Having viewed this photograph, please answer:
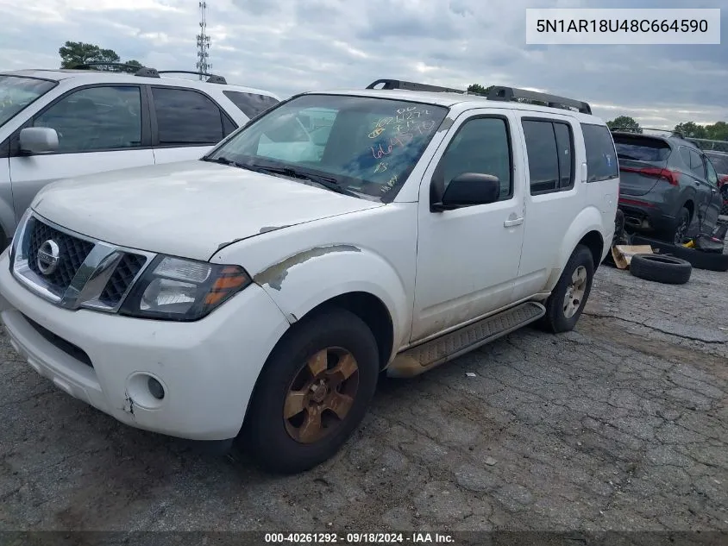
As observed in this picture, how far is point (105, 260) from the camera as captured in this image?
256cm

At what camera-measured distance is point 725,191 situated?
52.5 feet

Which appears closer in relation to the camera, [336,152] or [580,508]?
[580,508]

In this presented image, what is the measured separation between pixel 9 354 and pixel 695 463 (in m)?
4.19

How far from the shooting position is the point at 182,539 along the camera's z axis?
2.51 meters

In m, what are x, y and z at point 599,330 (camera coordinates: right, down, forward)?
(2.15, 0.53, 5.72)

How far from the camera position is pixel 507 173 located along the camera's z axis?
4141 mm

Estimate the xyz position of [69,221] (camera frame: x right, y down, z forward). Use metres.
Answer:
(-1.33, -0.23, 2.81)

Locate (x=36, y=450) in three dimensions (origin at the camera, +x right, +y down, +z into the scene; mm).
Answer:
(-1587, 862, 3022)

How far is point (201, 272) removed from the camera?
8.07ft

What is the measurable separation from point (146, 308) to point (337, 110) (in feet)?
6.70

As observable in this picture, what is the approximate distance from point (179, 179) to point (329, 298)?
3.84ft

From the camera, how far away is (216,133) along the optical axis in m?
6.02

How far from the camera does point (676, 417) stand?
4052 mm

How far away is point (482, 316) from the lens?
4.20 metres

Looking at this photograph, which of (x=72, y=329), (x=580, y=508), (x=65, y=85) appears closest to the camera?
(x=72, y=329)

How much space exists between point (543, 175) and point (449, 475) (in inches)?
94.0

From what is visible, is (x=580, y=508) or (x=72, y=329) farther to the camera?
(x=580, y=508)

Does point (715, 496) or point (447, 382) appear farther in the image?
point (447, 382)

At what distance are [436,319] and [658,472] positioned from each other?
4.73 ft

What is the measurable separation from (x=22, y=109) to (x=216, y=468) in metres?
3.46

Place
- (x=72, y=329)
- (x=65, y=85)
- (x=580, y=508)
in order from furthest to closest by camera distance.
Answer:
(x=65, y=85)
(x=580, y=508)
(x=72, y=329)

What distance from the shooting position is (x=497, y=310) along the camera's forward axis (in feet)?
14.3
